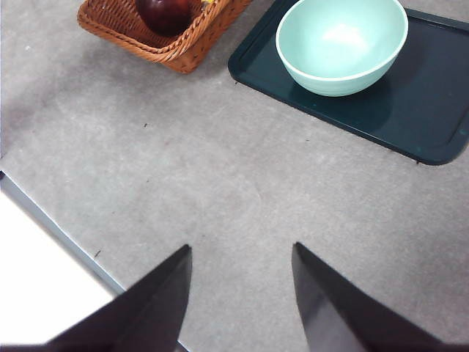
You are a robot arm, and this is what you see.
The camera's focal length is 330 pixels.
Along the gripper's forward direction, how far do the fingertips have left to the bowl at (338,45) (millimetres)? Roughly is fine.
Approximately 296 mm
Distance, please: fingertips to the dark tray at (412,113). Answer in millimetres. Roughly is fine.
Approximately 273 mm
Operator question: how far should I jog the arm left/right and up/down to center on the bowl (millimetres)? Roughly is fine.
109 mm to the right, then 73 mm up
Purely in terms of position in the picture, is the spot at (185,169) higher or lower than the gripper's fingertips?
Higher
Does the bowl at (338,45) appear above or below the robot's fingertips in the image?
Above
